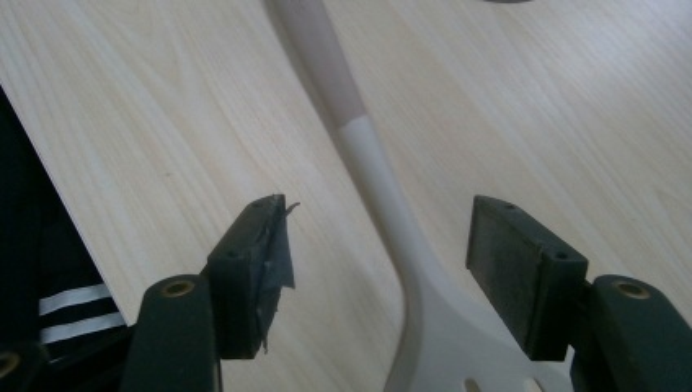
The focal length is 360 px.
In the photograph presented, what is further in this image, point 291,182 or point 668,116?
point 668,116

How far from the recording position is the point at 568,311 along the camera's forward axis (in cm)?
7.1

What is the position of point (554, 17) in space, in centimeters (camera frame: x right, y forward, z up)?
(13.7, 23.1, 11.7)

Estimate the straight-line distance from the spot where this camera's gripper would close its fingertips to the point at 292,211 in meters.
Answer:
0.056

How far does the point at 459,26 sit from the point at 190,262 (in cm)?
19.6

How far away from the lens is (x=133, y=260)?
0.140m

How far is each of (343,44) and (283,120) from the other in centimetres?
5.8

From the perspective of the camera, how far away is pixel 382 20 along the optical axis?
0.203m

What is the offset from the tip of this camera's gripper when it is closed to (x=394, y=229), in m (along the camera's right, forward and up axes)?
(0.014, 0.051, -0.009)

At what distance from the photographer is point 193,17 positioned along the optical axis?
18.0 centimetres

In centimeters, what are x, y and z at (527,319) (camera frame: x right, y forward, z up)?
(3.9, 7.6, -2.7)

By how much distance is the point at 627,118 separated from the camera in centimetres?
21.5

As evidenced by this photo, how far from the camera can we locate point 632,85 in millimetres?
225

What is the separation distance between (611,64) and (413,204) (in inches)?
6.89

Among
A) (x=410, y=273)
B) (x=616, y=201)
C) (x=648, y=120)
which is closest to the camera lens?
(x=410, y=273)

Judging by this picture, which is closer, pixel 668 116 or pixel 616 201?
pixel 616 201

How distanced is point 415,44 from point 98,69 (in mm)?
161

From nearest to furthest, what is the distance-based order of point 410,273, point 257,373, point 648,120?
point 257,373
point 410,273
point 648,120

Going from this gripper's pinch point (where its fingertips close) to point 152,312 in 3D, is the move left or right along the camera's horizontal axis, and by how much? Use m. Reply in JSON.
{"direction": "left", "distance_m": 0.041}

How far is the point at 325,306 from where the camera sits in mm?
148

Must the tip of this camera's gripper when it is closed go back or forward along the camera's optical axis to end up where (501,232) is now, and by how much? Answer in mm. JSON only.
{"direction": "back", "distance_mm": 25}

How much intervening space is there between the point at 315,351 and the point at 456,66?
0.167 m

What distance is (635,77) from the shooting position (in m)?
0.228

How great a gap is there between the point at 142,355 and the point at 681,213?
26.5 cm

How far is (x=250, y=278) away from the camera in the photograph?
6.9cm

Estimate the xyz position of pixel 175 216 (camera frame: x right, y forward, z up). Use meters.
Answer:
(-0.071, 0.148, -0.009)

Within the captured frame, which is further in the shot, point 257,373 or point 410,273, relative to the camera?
point 410,273
